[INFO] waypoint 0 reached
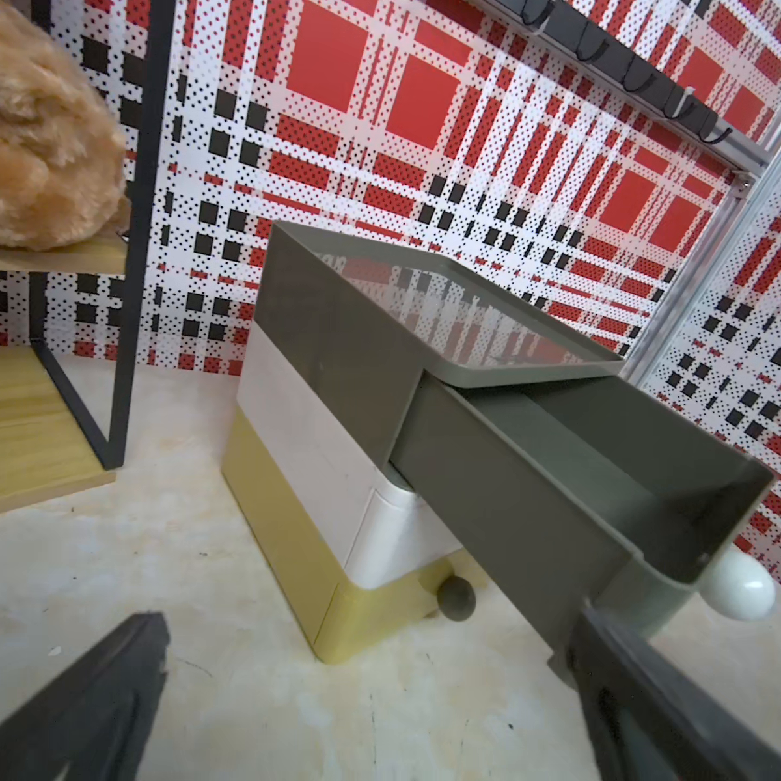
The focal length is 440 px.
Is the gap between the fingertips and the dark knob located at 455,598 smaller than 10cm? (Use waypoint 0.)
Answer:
nope
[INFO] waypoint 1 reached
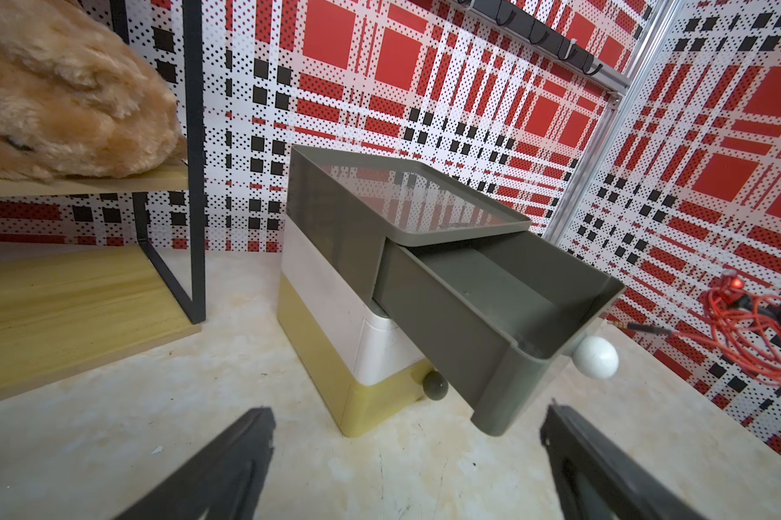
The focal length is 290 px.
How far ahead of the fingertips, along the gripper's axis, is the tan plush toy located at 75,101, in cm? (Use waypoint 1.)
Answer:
about 13.2cm
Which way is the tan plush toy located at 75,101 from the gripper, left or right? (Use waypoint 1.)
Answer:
left
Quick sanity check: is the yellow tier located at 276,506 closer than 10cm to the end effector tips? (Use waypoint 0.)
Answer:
nope
